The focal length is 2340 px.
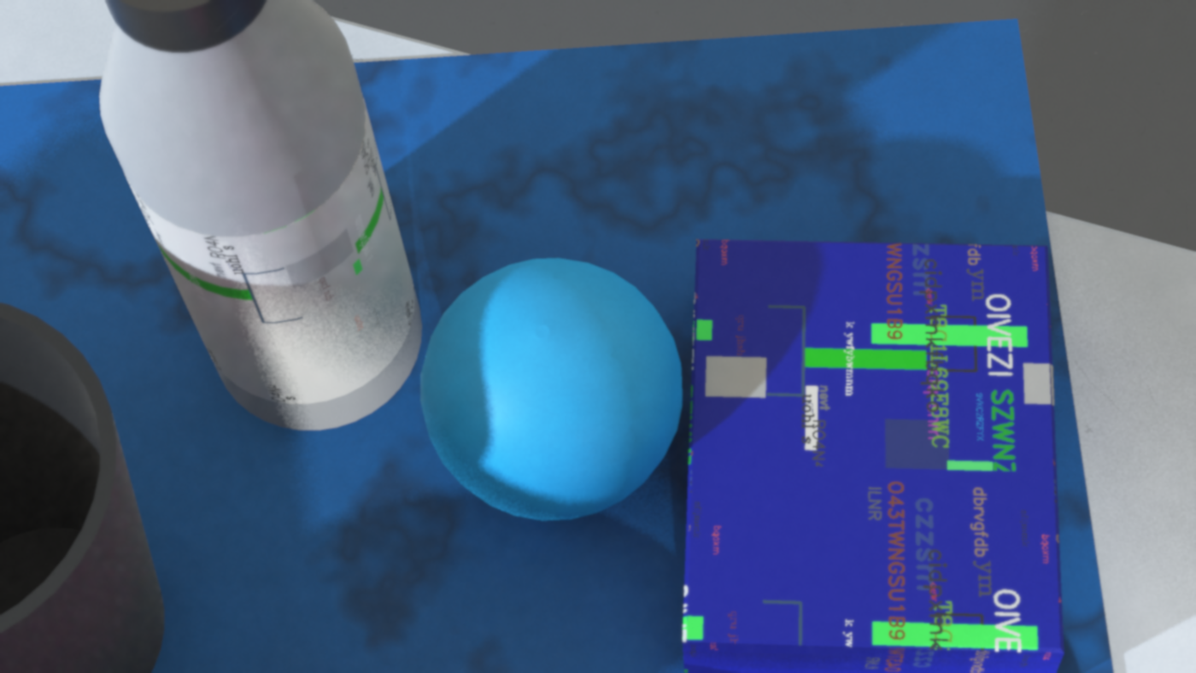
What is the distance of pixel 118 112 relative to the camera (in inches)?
17.15

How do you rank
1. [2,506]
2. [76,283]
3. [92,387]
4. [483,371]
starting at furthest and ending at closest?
[76,283], [2,506], [483,371], [92,387]

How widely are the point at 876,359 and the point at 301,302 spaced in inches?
4.91

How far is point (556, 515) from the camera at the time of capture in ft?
1.630

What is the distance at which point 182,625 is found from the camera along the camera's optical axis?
1.696 ft

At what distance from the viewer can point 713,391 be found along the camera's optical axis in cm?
50.6

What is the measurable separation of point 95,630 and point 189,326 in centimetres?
10.9

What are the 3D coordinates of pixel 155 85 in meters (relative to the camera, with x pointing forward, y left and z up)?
(0.422, 0.080, 0.045)

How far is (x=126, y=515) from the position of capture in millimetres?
451

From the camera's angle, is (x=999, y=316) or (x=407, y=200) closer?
(x=999, y=316)

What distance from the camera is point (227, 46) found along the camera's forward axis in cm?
41.6

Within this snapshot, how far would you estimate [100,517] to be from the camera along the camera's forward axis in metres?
0.430

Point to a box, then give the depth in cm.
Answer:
(871, 460), 49.7 cm

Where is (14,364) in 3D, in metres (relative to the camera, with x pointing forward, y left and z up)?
(0.464, 0.116, -0.006)

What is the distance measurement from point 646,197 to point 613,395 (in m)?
0.090

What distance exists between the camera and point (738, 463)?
0.498 meters

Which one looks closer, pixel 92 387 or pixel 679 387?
pixel 92 387

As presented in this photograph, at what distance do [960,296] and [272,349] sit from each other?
0.150 metres
